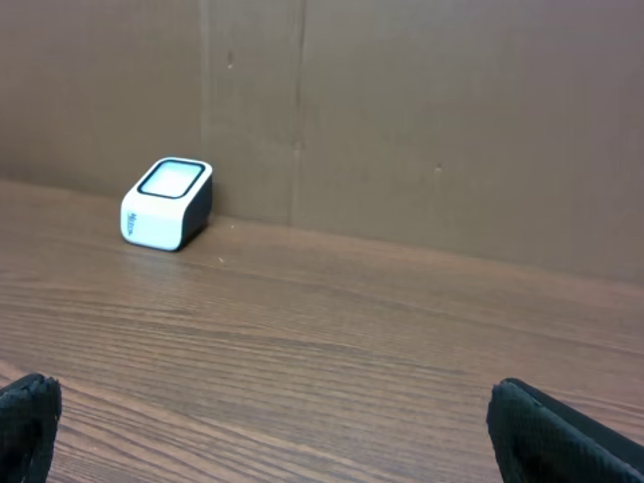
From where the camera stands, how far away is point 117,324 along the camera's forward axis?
1.310 feet

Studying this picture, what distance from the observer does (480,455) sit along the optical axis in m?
0.315

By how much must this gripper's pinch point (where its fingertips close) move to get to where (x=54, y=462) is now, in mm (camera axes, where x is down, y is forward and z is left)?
(109, 171, 164)

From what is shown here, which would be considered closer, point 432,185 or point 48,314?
point 48,314

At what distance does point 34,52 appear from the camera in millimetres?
646

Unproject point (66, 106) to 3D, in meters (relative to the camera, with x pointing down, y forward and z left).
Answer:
(-0.220, 0.668, 0.415)

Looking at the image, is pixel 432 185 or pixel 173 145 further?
pixel 173 145

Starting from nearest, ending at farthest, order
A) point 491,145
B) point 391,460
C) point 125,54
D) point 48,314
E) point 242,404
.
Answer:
point 391,460
point 242,404
point 48,314
point 491,145
point 125,54

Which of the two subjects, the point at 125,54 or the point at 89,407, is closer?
the point at 89,407

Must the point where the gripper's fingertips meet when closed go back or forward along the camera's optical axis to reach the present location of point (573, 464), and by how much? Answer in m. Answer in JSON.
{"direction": "back", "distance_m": 0.022}

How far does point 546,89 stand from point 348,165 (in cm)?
24.6

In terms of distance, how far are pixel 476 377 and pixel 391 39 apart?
391 mm

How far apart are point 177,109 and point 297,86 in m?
0.184

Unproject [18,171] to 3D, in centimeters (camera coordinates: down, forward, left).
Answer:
(-13.1, 75.2, 56.2)

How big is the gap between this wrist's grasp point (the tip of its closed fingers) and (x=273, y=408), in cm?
25.5

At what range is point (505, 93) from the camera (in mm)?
529

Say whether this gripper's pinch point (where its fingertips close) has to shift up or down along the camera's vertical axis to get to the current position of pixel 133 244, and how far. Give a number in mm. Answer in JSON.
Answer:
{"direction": "up", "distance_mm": 30}

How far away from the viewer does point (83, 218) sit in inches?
23.95

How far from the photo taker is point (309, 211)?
0.638m

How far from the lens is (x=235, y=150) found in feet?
2.052

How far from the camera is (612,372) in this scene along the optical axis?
1.359 ft

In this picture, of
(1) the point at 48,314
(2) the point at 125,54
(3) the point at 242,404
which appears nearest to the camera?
(3) the point at 242,404

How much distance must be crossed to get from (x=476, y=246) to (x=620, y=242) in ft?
0.538

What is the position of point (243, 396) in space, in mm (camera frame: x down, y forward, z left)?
(122, 338, 62)

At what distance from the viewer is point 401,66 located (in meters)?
0.539

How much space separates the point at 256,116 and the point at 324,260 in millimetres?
223

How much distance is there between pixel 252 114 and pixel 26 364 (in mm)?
409
